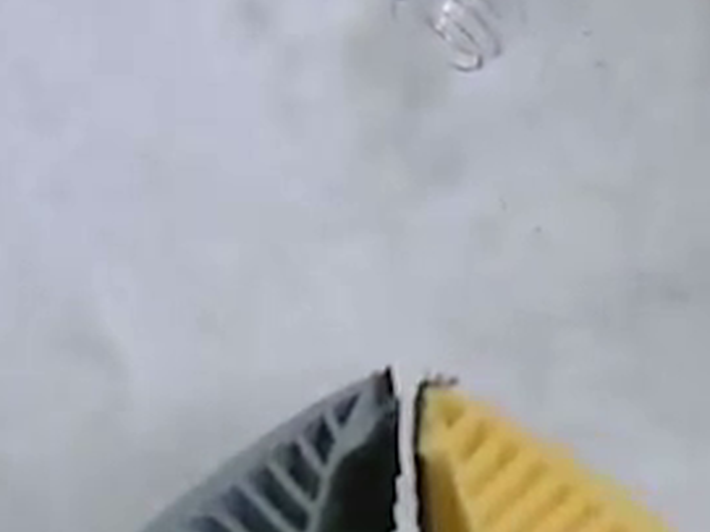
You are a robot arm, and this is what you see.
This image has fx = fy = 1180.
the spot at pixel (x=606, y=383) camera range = 184 mm
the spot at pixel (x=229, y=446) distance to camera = 197 mm
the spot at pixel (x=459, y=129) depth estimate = 211 mm
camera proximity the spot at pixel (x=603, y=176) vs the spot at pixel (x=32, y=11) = the spot at pixel (x=603, y=176)
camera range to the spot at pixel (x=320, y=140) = 218 mm
